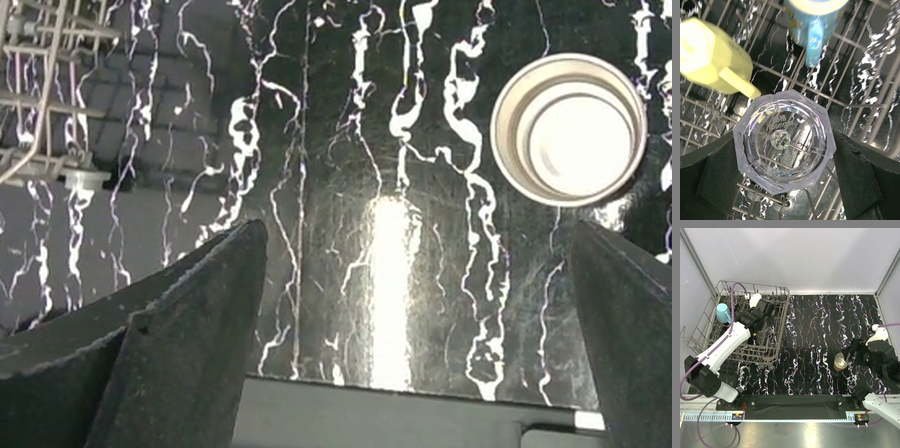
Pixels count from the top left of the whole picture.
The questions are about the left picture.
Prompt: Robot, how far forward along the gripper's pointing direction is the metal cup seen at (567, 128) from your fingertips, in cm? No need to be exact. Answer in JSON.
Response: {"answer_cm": 19}

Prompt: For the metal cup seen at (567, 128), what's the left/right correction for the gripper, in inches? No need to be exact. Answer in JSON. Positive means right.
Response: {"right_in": 4}

